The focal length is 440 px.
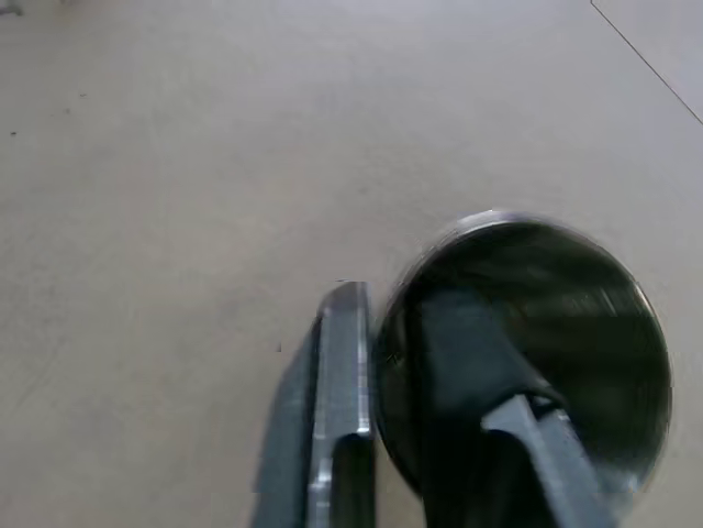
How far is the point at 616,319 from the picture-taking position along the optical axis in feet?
0.319

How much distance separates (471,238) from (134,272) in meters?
0.097

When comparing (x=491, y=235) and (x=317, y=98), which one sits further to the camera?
(x=317, y=98)

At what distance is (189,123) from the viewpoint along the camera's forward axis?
5.65 inches

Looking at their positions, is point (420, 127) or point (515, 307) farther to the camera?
point (420, 127)

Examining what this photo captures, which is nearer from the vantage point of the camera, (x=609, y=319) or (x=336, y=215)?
(x=609, y=319)

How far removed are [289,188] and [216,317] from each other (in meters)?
0.049

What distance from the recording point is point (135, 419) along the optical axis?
117mm

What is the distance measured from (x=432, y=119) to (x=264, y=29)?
0.071 meters

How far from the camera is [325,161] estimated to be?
15.1cm

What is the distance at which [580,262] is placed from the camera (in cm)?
10.0

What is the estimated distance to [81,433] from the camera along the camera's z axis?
0.114 meters

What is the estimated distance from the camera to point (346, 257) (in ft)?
0.470

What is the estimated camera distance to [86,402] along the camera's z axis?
116 mm

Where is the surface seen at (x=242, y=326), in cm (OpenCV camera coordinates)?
(-3.0, 1.9, 12.9)

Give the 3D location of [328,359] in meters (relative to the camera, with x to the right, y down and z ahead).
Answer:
(-0.002, 0.015, 0.067)

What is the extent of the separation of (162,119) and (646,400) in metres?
0.157

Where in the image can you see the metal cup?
[526,331]
